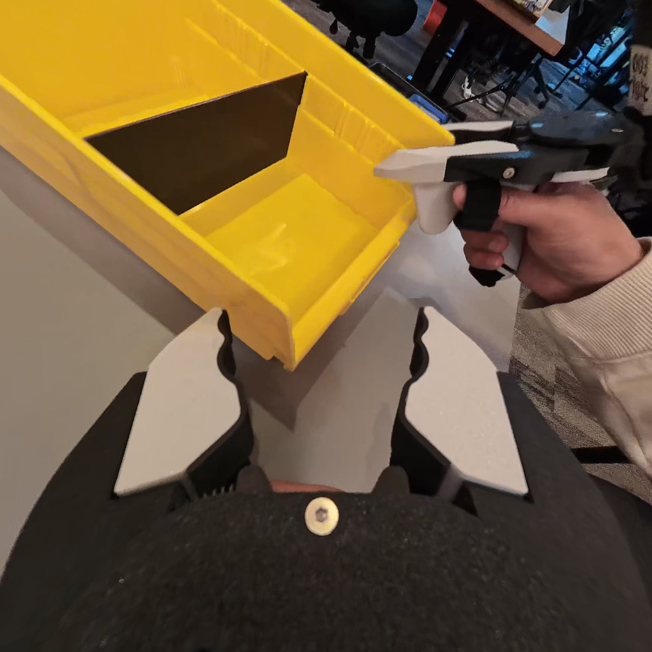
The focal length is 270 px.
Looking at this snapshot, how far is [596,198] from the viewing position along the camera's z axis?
0.18m

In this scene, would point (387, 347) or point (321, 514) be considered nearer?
point (321, 514)

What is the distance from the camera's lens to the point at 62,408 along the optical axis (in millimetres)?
151

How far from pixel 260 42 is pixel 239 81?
0.131 feet

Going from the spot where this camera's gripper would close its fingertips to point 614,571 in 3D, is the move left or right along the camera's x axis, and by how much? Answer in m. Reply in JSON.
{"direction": "right", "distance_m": 0.049}

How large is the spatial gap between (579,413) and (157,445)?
5.614 feet

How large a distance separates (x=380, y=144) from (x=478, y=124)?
3.00 inches

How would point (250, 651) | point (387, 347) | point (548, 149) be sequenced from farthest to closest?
point (387, 347)
point (548, 149)
point (250, 651)

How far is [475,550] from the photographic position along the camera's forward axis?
0.04 m

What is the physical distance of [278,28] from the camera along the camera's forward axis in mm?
221

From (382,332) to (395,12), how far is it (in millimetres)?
1819

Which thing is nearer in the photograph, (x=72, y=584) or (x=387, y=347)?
(x=72, y=584)

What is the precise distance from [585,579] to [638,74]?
247mm

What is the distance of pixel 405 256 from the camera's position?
29.1 centimetres

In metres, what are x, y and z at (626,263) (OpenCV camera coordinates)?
(0.207, -0.044, 0.189)

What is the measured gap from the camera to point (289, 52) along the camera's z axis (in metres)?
0.23

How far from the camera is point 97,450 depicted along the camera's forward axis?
2.51 inches

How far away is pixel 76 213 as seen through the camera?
0.20 metres

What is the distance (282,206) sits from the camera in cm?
26.1

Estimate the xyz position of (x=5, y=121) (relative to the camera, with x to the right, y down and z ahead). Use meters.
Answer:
(-0.161, -0.103, 0.137)

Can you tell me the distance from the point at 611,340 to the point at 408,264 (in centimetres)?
16.9

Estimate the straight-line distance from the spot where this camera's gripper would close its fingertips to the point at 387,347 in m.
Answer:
0.11

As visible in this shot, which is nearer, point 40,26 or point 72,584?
point 72,584

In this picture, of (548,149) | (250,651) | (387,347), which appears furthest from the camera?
(387,347)

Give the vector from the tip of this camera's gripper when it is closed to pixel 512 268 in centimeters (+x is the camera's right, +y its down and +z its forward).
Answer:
(16.3, -4.0, 9.3)

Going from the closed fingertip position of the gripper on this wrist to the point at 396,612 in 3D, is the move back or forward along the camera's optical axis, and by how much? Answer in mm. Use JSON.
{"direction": "back", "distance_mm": 104}

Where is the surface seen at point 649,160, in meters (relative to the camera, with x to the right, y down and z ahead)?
(0.190, -0.097, 0.161)
